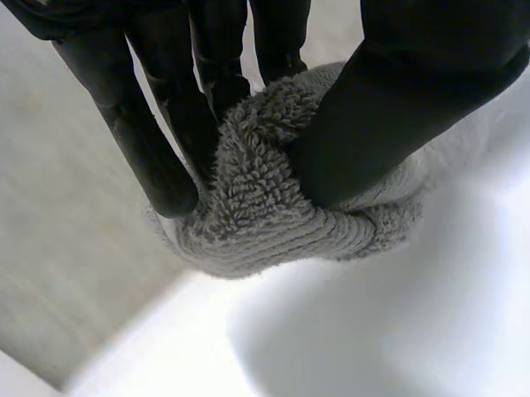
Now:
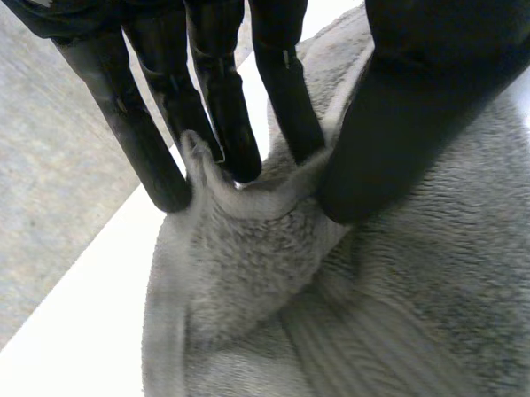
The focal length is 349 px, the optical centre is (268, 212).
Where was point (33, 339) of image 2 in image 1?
[173, 352]
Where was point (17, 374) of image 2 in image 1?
[159, 385]
